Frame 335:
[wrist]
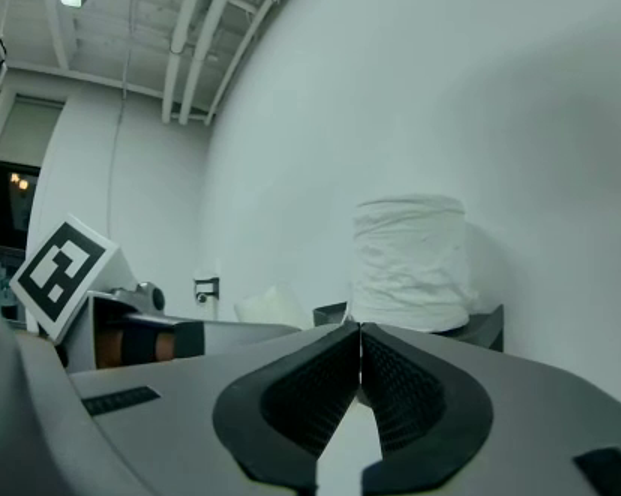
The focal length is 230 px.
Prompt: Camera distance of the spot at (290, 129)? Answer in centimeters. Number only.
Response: 51.9

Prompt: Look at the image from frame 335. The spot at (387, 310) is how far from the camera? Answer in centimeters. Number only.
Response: 15.0

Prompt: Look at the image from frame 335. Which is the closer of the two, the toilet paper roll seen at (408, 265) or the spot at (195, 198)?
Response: toilet paper roll seen at (408, 265)

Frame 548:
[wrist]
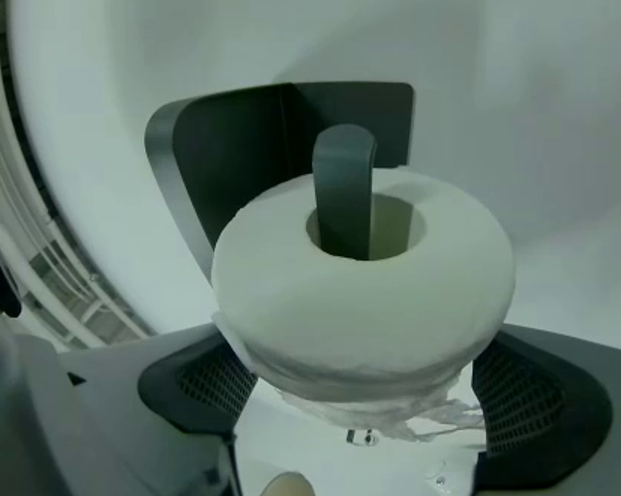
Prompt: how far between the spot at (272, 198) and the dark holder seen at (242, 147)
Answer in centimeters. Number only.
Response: 4.2

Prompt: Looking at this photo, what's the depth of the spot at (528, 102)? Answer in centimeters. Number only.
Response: 6.9

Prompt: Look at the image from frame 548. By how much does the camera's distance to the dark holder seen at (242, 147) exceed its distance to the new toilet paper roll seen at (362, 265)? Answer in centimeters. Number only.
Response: 4.9

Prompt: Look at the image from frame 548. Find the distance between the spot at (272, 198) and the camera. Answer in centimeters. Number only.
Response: 8.6

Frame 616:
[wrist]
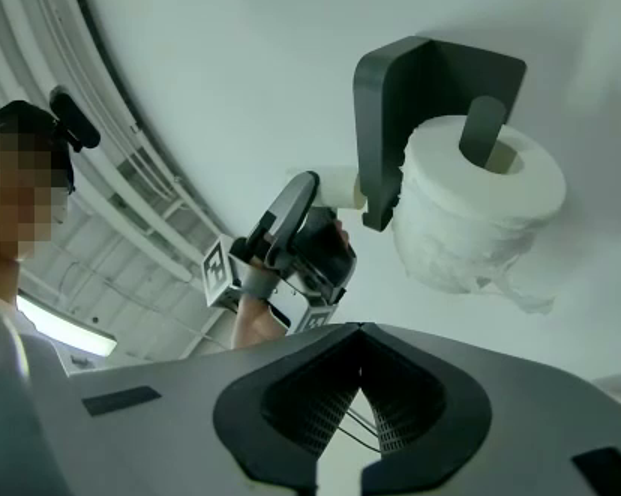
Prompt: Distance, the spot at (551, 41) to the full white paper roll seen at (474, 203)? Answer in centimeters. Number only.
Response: 13.8

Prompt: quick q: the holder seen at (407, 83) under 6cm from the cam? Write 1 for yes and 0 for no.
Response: 0

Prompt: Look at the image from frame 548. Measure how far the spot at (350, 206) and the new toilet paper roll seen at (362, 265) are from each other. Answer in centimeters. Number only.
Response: 3.2

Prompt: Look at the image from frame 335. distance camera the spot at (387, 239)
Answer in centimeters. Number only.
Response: 15.2

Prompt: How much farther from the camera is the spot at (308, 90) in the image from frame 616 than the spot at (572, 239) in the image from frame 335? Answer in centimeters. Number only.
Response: 14.2

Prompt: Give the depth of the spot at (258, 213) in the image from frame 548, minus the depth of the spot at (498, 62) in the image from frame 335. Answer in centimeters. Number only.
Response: -4.8

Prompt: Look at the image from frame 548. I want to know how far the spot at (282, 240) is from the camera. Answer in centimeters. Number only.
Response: 7.0

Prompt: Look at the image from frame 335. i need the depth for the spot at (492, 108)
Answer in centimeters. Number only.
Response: 14.6

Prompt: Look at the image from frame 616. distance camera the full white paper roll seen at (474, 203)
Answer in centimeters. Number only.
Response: 8.5

